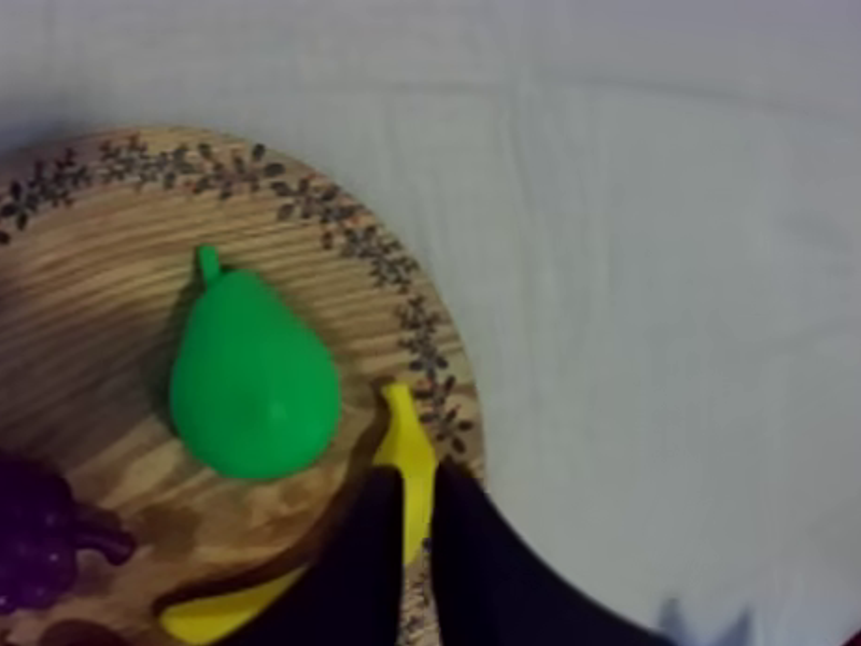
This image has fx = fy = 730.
Q: How far into the scene is the round wooden board, counting from the camera?
A: 10.9 in
Q: How far into the scene is the pear located at column 254, row 381, counting from the camera?
A: 10.9 in
Q: How far is the round wooden board located at column 6, row 335 to the pear located at column 254, row 381?
A: 4.5 in
Q: Looking at the pear located at column 254, row 381, how wide is it?
A: 2.7 in
